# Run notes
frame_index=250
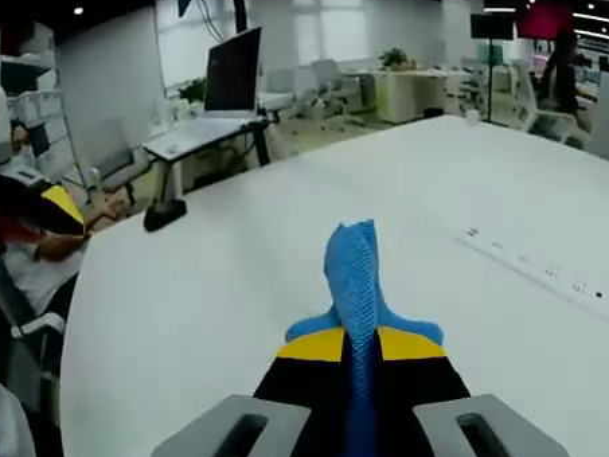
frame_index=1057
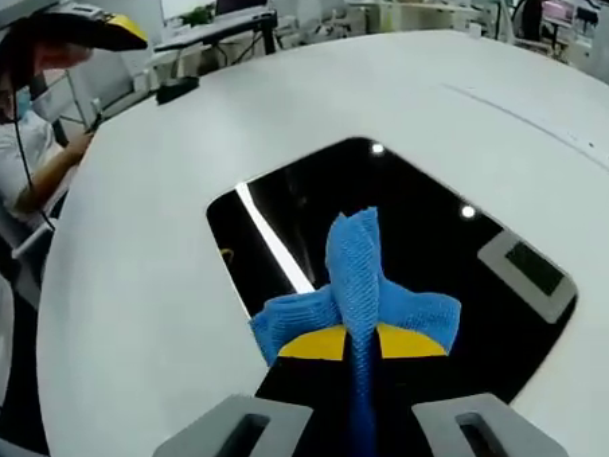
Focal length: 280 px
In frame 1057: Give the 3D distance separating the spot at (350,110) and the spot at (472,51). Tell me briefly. 49.5 cm
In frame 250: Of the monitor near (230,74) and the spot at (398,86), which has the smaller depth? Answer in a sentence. Pretty sure it's the monitor near (230,74).
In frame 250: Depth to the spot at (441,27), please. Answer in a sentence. That's 460.1 cm.
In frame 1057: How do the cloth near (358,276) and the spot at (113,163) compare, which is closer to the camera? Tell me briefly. Closer: the cloth near (358,276)
